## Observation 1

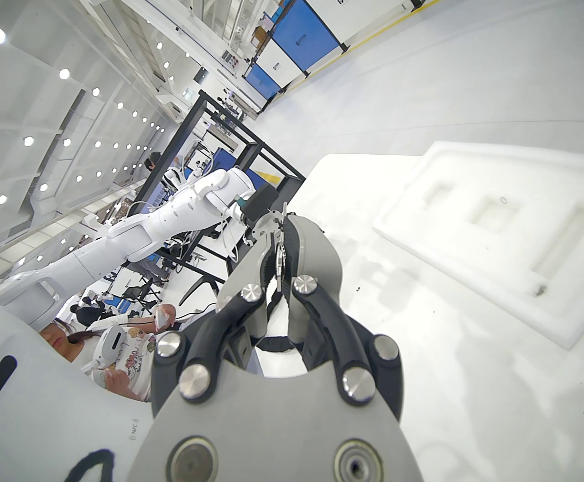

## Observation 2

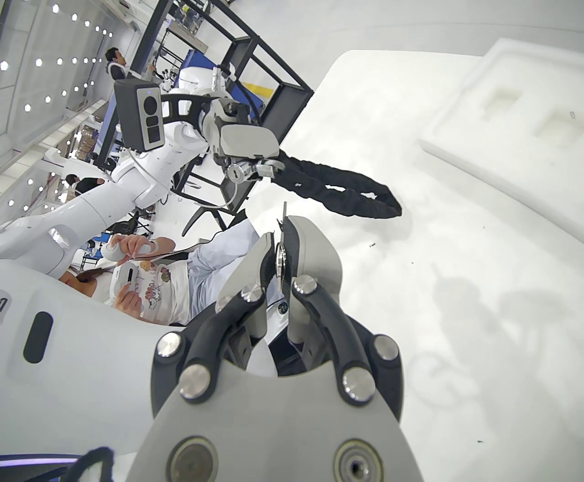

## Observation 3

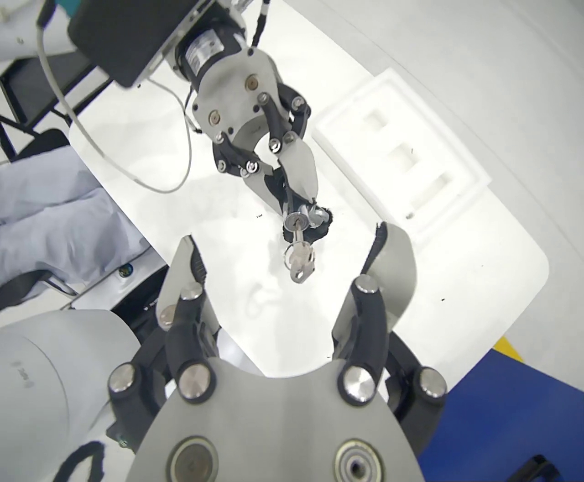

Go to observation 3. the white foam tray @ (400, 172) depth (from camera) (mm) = 428
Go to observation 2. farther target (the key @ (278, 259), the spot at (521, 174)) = spot at (521, 174)
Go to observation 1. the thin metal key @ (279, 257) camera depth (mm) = 113
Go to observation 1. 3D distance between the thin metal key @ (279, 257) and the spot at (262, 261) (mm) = 10
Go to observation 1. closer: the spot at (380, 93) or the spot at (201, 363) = spot at (201, 363)
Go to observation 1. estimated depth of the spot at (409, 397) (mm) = 274
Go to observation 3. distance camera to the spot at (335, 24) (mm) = 1131
